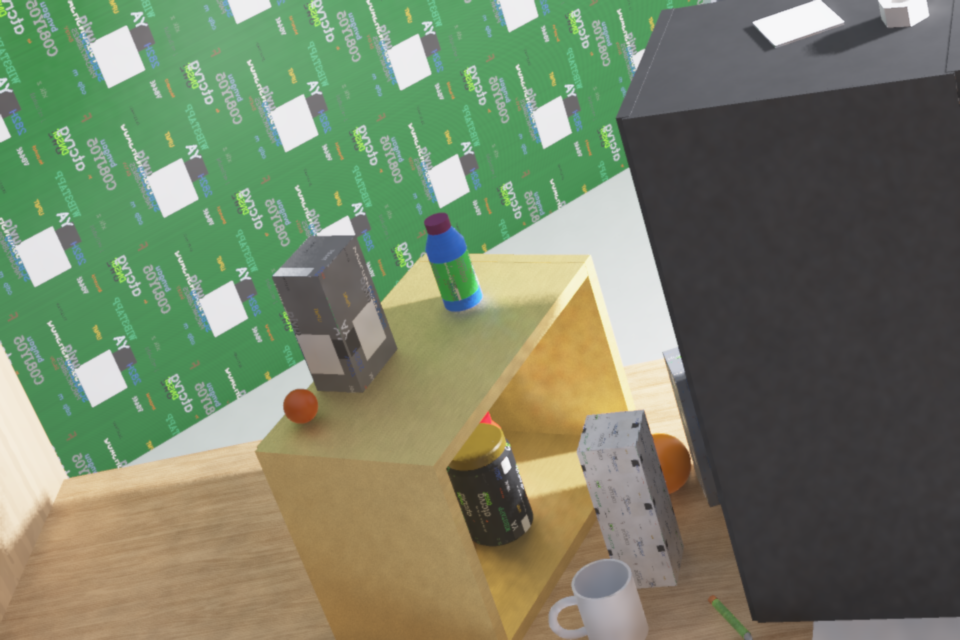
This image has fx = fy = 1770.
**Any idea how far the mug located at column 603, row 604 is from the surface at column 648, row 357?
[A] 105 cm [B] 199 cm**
[B]

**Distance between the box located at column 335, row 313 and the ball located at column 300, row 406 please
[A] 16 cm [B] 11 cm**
[B]

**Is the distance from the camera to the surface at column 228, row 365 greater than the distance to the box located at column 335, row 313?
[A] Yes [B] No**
[A]

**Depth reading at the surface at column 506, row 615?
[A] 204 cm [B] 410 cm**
[A]

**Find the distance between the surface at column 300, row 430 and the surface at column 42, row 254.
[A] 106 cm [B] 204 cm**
[B]

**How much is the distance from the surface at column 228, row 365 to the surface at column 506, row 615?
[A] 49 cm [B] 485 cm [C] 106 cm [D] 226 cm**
[D]

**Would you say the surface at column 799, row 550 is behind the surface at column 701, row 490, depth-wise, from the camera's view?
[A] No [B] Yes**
[A]

